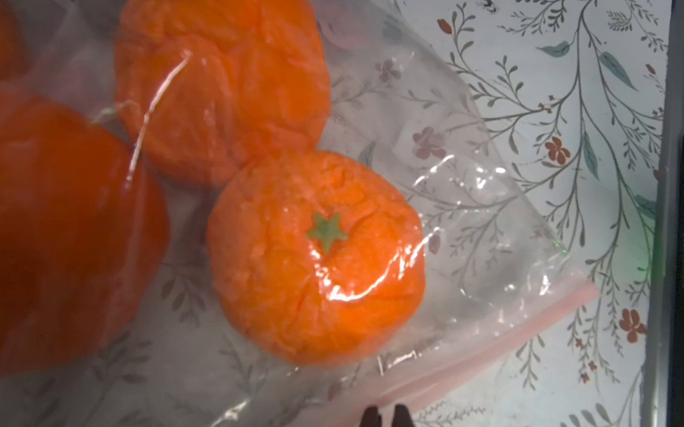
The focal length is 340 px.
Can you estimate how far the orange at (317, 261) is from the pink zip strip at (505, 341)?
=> 98 mm
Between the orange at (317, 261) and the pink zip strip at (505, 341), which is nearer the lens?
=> the orange
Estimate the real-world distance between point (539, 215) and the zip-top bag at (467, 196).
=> 40 mm
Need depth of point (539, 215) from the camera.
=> 167 mm
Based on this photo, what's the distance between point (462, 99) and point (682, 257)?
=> 145 mm
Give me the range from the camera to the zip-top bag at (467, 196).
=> 165 mm
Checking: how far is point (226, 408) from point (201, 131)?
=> 86 mm
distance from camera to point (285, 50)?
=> 109 mm
